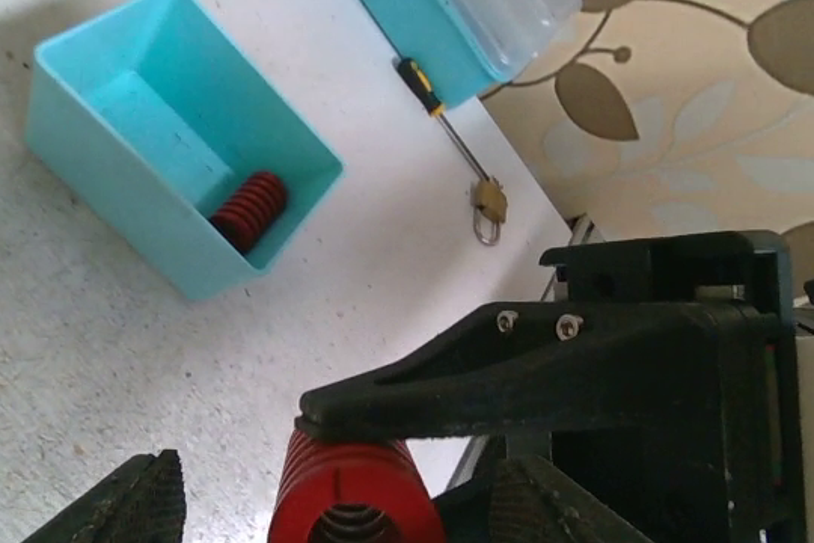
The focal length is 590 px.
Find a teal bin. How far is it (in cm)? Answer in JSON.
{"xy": [153, 115], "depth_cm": 36.1}
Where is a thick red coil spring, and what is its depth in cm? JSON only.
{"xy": [356, 537], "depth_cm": 10.6}
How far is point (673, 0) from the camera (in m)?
0.535
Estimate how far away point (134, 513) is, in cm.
7.5
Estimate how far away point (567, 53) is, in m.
0.601
